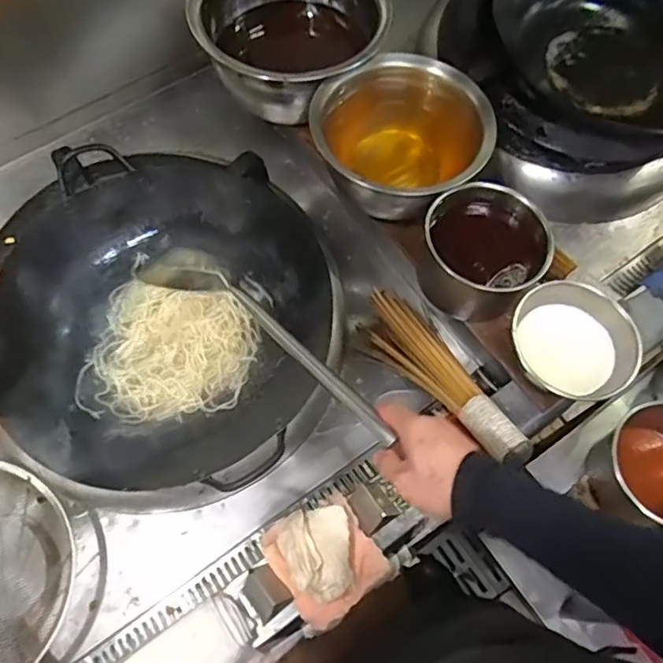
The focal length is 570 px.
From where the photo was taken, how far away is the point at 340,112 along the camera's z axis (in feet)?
2.697

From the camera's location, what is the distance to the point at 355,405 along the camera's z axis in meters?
0.590

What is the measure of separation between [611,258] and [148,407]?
777mm

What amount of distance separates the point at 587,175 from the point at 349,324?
1.506 ft

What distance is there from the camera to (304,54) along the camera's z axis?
1.062 meters

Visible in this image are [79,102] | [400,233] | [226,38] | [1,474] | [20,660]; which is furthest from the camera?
[79,102]

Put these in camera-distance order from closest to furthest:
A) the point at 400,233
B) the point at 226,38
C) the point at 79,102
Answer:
1. the point at 400,233
2. the point at 226,38
3. the point at 79,102

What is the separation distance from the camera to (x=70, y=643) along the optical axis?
71.3cm

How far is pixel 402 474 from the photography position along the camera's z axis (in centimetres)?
51.1

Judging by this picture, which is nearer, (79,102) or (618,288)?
(618,288)

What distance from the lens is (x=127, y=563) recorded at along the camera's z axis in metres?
0.762

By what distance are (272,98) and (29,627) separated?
82.6cm

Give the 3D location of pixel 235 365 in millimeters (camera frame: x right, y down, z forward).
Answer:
(-129, 46, 765)

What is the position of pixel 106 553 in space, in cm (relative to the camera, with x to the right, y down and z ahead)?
(-30.3, 30.0, 76.4)

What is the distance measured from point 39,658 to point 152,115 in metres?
0.891

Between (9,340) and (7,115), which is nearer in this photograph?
(9,340)

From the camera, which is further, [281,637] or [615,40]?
[615,40]

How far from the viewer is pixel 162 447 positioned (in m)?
0.691

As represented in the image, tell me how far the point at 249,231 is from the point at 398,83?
31.6cm

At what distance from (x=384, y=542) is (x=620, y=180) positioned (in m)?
0.693

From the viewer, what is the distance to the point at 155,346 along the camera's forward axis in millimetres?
773

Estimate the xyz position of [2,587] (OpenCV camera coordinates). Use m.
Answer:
(-0.428, 0.333, 0.738)

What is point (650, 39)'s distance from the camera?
3.152 ft
